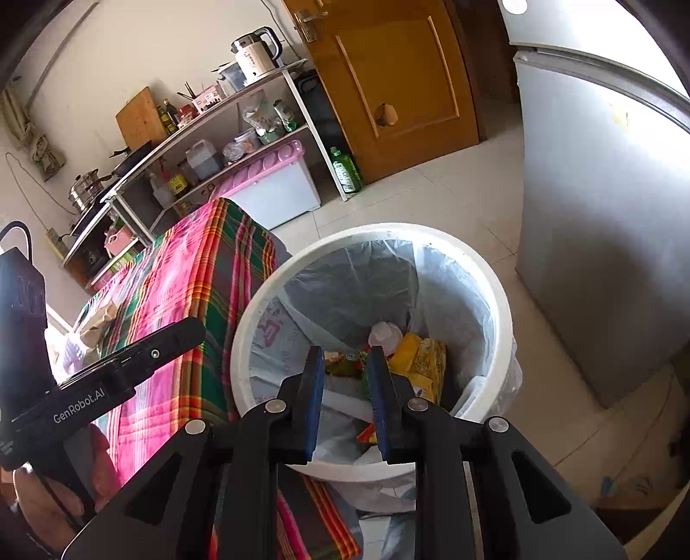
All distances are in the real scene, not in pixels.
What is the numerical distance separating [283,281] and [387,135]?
3.876ft

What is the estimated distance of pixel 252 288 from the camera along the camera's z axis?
1.256ft

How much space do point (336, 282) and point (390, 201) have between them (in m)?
0.955

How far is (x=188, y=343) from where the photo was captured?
13.9 centimetres

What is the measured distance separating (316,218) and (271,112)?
2.097 feet

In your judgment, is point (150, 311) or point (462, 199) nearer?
point (150, 311)

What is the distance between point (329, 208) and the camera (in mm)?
1291

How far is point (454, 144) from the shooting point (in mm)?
1235

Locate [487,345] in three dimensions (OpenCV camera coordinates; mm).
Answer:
(112, 44, 184)

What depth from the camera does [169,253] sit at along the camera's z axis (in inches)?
14.54

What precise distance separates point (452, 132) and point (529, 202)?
100.7cm

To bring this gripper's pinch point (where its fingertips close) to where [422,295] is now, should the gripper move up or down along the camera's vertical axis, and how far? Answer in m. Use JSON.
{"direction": "up", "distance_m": 0.030}

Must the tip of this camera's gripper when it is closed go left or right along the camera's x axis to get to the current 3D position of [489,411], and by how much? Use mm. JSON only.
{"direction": "right", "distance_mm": 88}

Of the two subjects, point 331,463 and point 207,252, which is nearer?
point 331,463

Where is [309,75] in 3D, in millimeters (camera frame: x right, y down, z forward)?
(-188, -1196, 1110)

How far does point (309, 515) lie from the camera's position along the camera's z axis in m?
0.170

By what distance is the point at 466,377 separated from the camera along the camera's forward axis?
0.786 ft

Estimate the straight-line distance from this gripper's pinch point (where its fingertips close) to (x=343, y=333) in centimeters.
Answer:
23.1

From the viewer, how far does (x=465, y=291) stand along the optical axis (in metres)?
0.229

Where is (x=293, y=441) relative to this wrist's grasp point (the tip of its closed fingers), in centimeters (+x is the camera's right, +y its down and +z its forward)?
(-1.5, 0.6, -6.5)

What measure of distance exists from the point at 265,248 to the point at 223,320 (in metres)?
0.274

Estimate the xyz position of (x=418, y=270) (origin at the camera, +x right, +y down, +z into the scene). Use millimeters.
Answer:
(80, -21, 279)

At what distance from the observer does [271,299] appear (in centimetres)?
27.8

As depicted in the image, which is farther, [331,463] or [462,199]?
[462,199]

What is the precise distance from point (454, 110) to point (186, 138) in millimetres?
1496

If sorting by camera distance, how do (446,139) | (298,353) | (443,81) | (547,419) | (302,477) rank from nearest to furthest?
(302,477) < (298,353) < (547,419) < (443,81) < (446,139)

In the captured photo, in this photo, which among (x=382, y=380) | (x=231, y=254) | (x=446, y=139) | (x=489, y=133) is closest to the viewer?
(x=382, y=380)
